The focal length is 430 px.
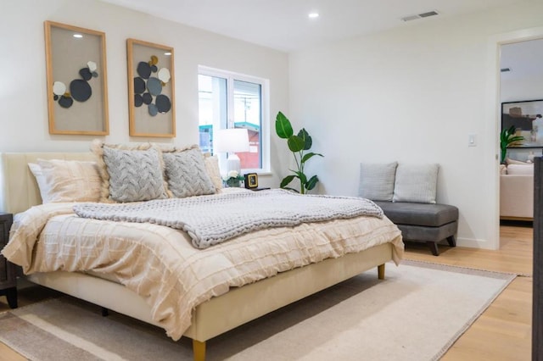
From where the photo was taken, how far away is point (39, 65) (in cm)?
329

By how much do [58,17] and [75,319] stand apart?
234 centimetres

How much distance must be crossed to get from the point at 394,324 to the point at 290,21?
320 centimetres

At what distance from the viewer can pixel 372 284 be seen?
3121 millimetres

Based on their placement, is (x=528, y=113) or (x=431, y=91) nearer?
(x=431, y=91)

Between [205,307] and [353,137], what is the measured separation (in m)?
3.76

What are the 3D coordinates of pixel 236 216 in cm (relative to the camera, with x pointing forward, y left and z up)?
(227, 19, -19)

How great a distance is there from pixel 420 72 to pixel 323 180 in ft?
5.70

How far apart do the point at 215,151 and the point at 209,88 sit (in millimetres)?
715

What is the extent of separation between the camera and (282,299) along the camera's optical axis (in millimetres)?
2234

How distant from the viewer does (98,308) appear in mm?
2674

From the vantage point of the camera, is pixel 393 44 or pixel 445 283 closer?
pixel 445 283

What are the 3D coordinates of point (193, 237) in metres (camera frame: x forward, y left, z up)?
(1.90, 0.34, -0.25)

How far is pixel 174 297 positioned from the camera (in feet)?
5.87

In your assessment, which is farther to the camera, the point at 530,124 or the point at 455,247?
the point at 530,124

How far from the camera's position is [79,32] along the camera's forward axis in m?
3.52

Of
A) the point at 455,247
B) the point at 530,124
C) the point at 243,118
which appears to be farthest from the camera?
the point at 530,124

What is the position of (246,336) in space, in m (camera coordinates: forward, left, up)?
(2.24, 0.13, -0.81)

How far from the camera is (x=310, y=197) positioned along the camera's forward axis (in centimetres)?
339

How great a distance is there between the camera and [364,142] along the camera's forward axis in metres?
5.09

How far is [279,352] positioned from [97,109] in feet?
8.63

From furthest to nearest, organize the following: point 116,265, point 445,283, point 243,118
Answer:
1. point 243,118
2. point 445,283
3. point 116,265

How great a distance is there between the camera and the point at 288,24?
4.51 meters
